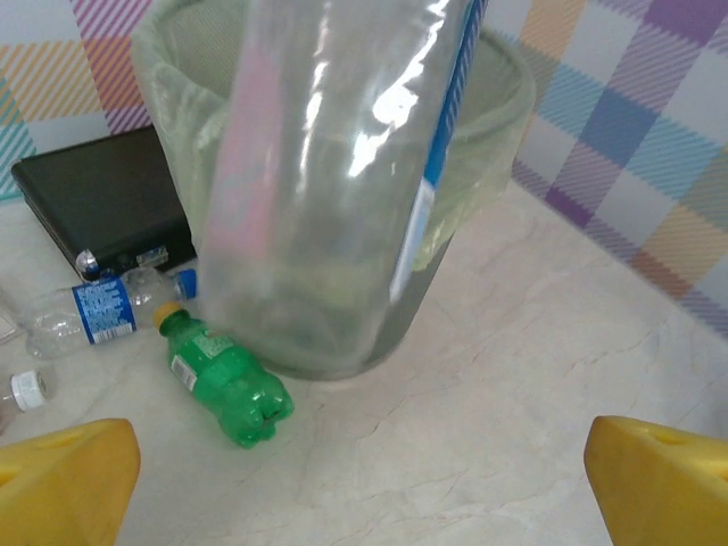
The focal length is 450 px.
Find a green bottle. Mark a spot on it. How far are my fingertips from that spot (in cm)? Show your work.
Where the fingertips would meet: at (361, 443), depth ≈ 9.3 cm
Green bottle: at (222, 373), depth ≈ 37.5 cm
Ahead = object depth - fingertip depth = 37.5 - 9.3 = 28.2 cm
Right of the fingertips ≈ -11.5 cm
Down from the fingertips ≈ 4.8 cm
Straight-line distance = √(ahead² + right² + down²) = √(28.2² + (-11.5)² + 4.8²) = 30.8 cm
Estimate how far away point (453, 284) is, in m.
0.556
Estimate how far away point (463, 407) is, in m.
0.441
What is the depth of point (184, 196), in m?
0.251
